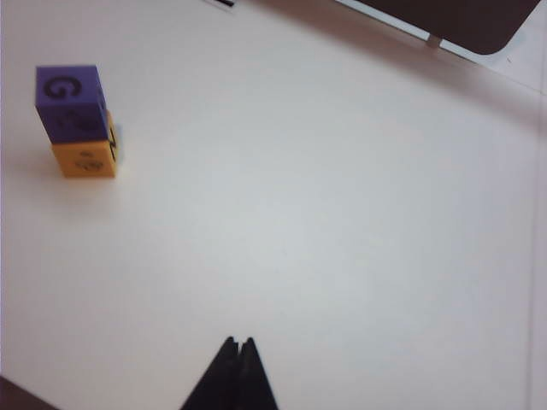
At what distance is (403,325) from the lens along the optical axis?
39.2 centimetres

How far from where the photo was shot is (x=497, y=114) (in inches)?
24.16

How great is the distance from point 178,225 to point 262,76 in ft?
0.879

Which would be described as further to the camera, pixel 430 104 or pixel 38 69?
pixel 430 104

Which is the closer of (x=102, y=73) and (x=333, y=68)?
(x=102, y=73)

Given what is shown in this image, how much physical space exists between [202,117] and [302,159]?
0.138 m

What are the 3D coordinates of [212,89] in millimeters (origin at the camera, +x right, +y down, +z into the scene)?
(-89, -155, 526)

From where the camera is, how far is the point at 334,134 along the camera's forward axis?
0.523 m

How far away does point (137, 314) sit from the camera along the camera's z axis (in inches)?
13.84

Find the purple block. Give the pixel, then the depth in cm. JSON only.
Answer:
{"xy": [70, 102], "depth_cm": 34.1}

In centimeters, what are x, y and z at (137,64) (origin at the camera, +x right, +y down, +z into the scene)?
(-19.0, -18.7, 52.5)

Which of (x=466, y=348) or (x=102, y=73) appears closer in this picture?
(x=466, y=348)

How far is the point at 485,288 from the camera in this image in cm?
43.5

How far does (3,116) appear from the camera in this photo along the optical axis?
44.1cm

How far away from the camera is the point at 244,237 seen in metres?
0.414

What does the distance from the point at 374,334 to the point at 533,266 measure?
0.759 ft

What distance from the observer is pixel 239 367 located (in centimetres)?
10.1

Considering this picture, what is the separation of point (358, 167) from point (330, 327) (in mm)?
212

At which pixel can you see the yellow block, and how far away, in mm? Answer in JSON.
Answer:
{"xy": [84, 156], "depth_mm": 390}
